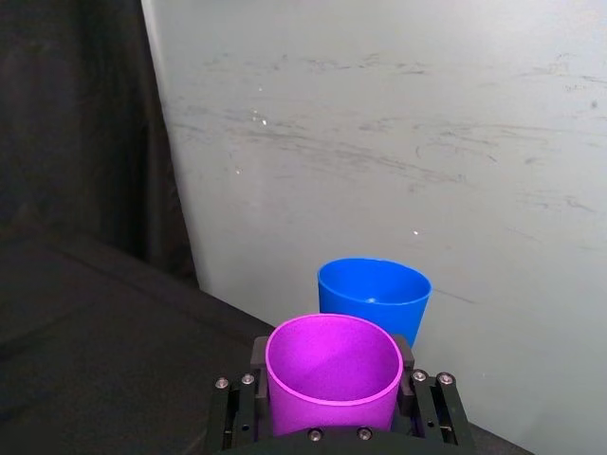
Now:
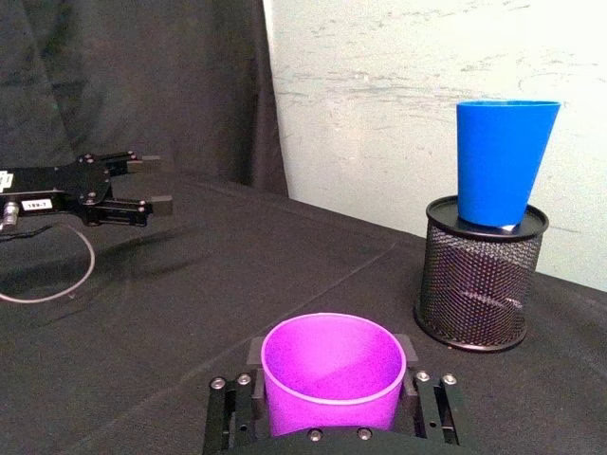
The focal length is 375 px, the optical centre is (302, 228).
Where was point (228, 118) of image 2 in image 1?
[110, 159]
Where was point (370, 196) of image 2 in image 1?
[276, 245]
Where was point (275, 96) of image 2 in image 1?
[168, 128]
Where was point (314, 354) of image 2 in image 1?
moved
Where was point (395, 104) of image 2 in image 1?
[296, 154]
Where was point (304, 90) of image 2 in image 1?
[201, 125]
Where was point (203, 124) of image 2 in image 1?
[77, 169]
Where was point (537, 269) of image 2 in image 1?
[439, 333]
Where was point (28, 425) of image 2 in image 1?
out of view
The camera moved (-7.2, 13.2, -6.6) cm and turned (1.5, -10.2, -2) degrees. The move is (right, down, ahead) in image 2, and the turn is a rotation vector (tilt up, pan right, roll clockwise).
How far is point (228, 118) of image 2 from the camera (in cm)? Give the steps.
Same point in image 1: (110, 159)
Lens distortion: small
Without the rotation = (110, 159) rotated by (-1.5, 10.2, 2) degrees = (191, 168)
Shift in y = 168 - 118 = 50 px
Pixels from centre = 168 - 228 = -60 px
Depth = (focal length * move down - pixels from centre * move ahead) / shift = (375 * 13.2 - (-60) * (-6.6)) / 50 = (4950 - 396) / 50 = 4554 / 50 = 91.1 cm
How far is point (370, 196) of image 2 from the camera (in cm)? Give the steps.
Same point in image 1: (276, 245)
Lens distortion: small
Without the rotation = (276, 245) rotated by (-1.5, 10.2, 2) degrees = (342, 255)
Shift in y = 255 - 196 = 59 px
Pixels from centre = 255 - 228 = 27 px
Depth = (focal length * move down - pixels from centre * move ahead) / shift = (375 * 13.2 - 27 * (-6.6)) / 59 = (4950 - (-178.2)) / 59 = 5128.2 / 59 = 86.9 cm
